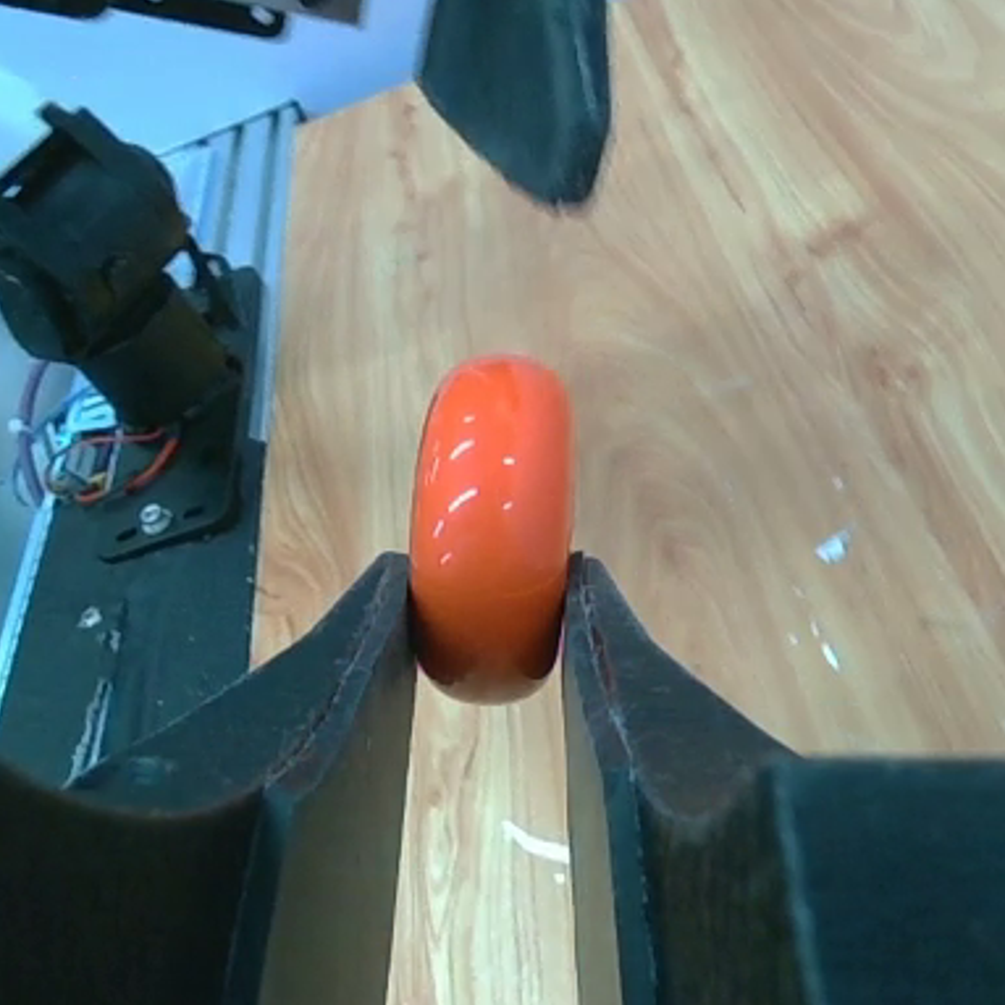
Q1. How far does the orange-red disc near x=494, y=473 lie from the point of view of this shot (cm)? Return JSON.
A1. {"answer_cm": 12.9}

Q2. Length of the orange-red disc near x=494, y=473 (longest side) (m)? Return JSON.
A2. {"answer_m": 0.046}

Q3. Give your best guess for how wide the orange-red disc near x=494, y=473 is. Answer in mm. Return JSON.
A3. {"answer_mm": 20}

